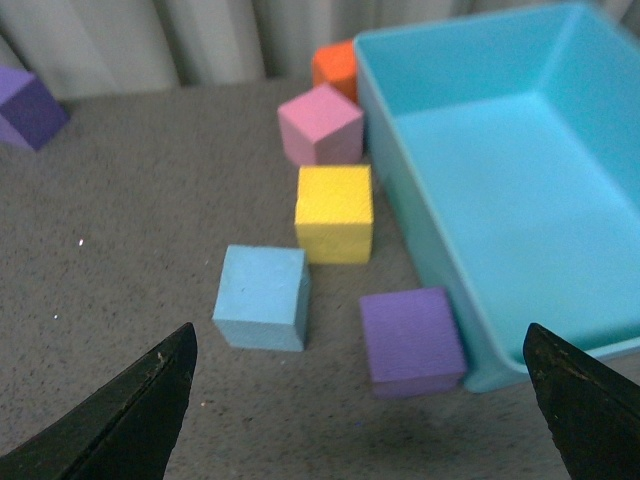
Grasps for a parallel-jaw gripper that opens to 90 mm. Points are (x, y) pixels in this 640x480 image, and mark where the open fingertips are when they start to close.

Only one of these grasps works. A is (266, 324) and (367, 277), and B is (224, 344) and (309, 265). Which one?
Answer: B

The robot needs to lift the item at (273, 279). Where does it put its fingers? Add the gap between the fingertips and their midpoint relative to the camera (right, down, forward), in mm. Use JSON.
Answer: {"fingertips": [[214, 330], [314, 270]], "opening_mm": 90, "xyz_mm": [-42, 42, 310]}

